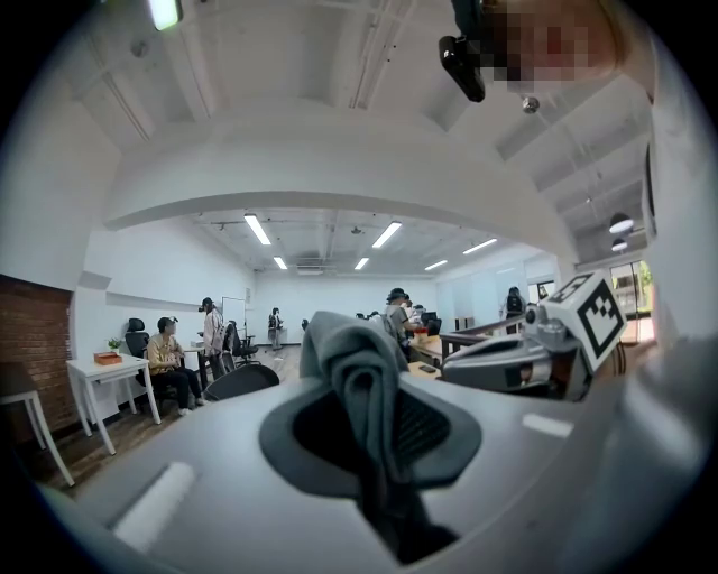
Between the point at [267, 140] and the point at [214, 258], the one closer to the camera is the point at [267, 140].
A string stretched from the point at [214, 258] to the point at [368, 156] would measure 4.38 m.
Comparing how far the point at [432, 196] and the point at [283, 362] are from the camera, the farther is the point at [283, 362].
